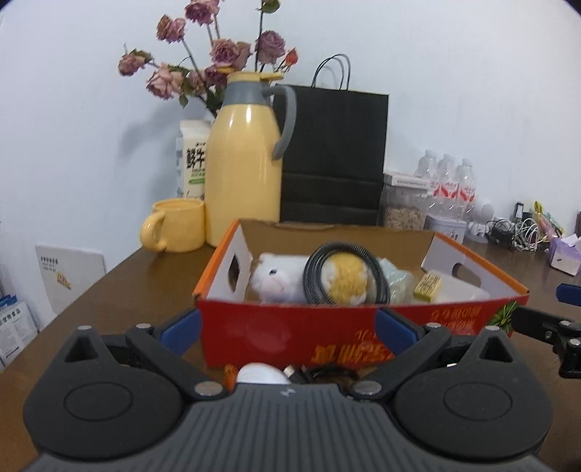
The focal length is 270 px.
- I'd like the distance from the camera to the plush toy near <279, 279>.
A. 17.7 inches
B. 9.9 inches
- B
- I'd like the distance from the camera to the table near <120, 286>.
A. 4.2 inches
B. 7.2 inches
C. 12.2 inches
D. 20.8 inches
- C
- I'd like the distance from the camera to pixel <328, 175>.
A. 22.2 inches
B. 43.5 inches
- A
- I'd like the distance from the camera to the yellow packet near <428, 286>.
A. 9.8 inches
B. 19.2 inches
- A
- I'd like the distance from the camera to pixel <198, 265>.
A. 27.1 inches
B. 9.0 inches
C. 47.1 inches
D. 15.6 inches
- D
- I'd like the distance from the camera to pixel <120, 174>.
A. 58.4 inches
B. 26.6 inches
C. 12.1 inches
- B
